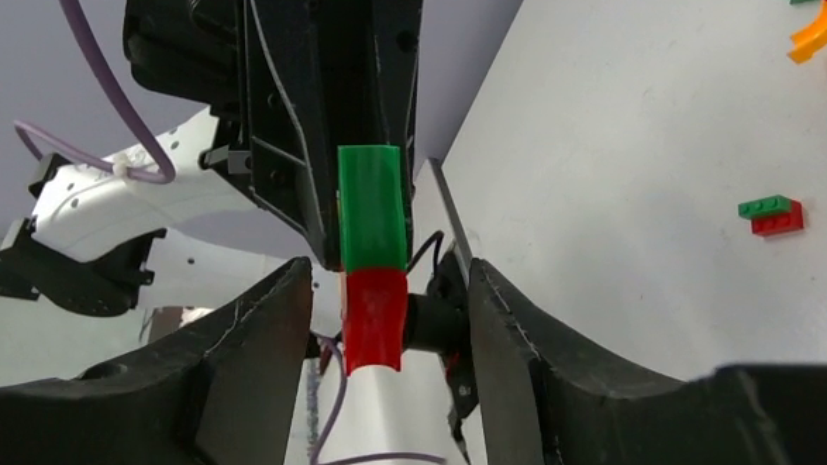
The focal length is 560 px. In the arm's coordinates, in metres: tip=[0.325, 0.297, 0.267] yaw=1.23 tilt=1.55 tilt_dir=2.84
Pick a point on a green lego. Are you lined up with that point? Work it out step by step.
Green lego: pixel (753, 210)
Spot straight below the gripper: (388, 270)
Gap right in the image ~ -0.031 m (measured in the arm's xy plane; from this camera angle, the point appears right of the landing spot)
Gap up in the image ~ 0.110 m
Image right, in the arm's axes = (cos(yaw), sin(yaw)) = (cos(1.23), sin(1.23)) = (0.334, 0.942)
Image up, in the arm's axes = (-sin(yaw), cos(yaw)) = (-0.942, 0.334)
Move = gap right * image right + gap up * image up = -0.031 * (0.334, 0.942) + 0.110 * (-0.942, 0.334) = (-0.114, 0.008) m
Target = tip + move = (0.325, 0.297) + (-0.114, 0.008) = (0.211, 0.305) m
Length of the move = sqrt((-0.114)**2 + 0.008**2) = 0.114 m
Lined up (within 0.02 m)? 0.114 >= 0.02, so no
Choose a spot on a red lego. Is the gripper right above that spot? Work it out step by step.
Red lego: pixel (778, 224)
Spot straight below the gripper: (388, 270)
Gap right in the image ~ -0.028 m (measured in the arm's xy plane; from this camera angle, the point appears right of the landing spot)
Gap up in the image ~ 0.102 m
Image right, in the arm's axes = (cos(yaw), sin(yaw)) = (cos(1.23), sin(1.23)) = (0.334, 0.942)
Image up, in the arm's axes = (-sin(yaw), cos(yaw)) = (-0.942, 0.334)
Move = gap right * image right + gap up * image up = -0.028 * (0.334, 0.942) + 0.102 * (-0.942, 0.334) = (-0.105, 0.008) m
Target = tip + move = (0.325, 0.297) + (-0.105, 0.008) = (0.220, 0.305) m
Length of the move = sqrt((-0.105)**2 + 0.008**2) = 0.105 m
Lined up (within 0.02 m)? 0.105 >= 0.02, so no
